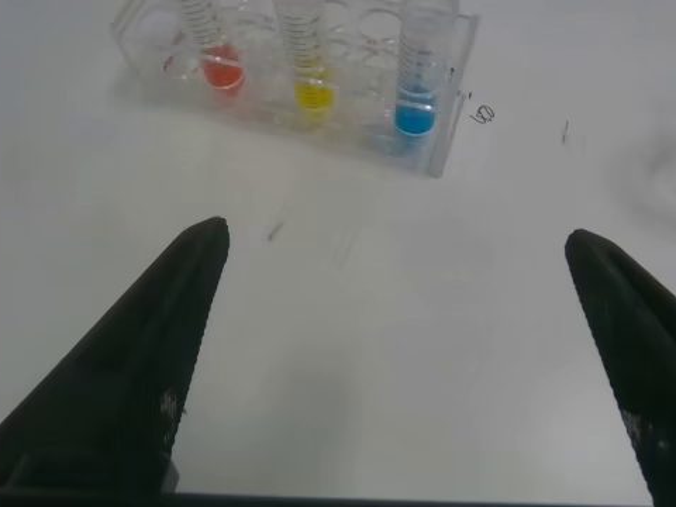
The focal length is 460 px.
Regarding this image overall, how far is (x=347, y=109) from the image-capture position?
1.153ft

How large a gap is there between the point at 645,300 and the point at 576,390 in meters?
0.210

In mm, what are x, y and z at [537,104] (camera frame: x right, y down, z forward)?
(157, -117, 352)

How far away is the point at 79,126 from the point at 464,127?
0.307 m

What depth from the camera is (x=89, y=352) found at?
7.9cm

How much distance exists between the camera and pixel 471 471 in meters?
0.256

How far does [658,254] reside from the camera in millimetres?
297

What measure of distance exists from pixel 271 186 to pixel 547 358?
0.222 m

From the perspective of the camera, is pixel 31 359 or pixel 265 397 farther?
pixel 31 359

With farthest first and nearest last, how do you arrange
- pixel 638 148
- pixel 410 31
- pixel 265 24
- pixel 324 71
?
pixel 265 24, pixel 638 148, pixel 324 71, pixel 410 31

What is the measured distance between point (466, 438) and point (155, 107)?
0.339 meters

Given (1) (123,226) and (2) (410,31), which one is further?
(1) (123,226)

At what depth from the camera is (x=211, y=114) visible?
1.217 ft

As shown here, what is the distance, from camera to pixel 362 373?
282 mm

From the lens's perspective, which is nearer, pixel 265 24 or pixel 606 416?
pixel 606 416

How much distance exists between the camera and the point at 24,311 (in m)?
0.317

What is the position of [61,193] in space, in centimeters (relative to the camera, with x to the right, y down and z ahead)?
(-20.8, -4.5, 35.3)

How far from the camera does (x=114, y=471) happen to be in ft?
0.227

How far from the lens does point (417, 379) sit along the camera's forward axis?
279 millimetres

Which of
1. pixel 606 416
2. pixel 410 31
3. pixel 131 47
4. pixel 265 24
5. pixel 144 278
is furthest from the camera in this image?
pixel 131 47

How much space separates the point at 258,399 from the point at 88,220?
0.608ft

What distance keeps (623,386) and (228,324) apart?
0.247 m

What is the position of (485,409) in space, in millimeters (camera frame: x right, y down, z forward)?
(88, 93, 268)
